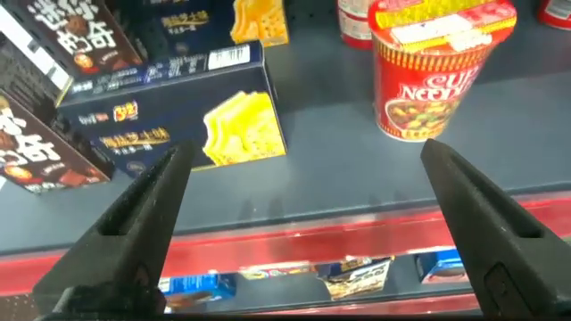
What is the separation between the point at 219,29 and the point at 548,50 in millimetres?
371

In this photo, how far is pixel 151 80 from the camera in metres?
0.211

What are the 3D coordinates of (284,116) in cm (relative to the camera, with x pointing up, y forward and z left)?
(5.1, 31.4, 0.2)

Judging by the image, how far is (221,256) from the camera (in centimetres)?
25.4

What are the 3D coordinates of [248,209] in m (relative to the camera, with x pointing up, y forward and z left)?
(-0.040, 0.257, 0.033)

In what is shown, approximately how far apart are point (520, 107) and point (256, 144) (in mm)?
252

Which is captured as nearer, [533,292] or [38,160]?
[533,292]

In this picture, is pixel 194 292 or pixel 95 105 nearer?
pixel 95 105

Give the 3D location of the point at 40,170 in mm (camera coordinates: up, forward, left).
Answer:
(-6, 276, 236)

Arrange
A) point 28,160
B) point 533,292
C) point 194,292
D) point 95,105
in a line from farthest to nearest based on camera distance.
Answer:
point 194,292 > point 28,160 > point 95,105 > point 533,292

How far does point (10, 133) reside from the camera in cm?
23.5

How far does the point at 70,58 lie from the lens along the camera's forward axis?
1.171ft

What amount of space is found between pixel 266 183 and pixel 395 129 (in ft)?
0.416

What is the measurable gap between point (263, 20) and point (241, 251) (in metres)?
0.277

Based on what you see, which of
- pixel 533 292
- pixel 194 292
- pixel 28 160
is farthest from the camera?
pixel 194 292

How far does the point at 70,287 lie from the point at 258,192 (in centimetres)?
20.3

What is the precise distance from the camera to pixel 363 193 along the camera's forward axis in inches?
9.72

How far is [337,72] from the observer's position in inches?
13.39

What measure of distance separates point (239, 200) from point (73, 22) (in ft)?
0.929

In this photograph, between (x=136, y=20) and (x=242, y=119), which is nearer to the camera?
(x=242, y=119)

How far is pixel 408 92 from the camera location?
0.217 metres

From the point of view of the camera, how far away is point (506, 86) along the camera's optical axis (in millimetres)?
290

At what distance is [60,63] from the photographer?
361 millimetres
